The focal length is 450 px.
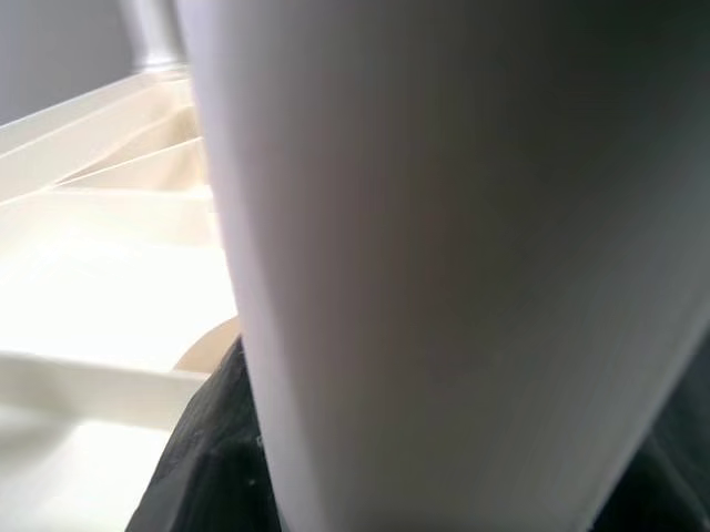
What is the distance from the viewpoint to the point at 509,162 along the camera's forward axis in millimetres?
48

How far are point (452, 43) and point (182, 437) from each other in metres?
0.063

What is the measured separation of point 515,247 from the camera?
52 millimetres

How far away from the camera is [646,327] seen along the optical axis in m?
0.059

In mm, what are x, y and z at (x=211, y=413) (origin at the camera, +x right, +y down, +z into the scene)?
(-22, 23, 67)

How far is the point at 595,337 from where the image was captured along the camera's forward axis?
0.186 ft

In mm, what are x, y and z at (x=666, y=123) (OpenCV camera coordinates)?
(33, -15, 47)

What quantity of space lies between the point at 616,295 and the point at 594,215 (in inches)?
0.45

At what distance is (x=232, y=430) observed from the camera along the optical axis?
65 mm

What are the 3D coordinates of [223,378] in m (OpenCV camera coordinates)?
(-0.021, 0.019, 0.073)

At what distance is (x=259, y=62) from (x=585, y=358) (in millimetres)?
54

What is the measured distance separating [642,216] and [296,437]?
5.5 centimetres

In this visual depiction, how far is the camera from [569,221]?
0.166 feet

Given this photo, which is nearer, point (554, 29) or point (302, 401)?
point (554, 29)

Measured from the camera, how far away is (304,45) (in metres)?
0.047

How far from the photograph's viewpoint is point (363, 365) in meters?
0.061

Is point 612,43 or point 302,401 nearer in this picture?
point 612,43

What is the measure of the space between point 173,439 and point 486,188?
0.189ft

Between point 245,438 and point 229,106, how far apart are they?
4.5 cm

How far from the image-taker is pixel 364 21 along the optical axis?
0.045m
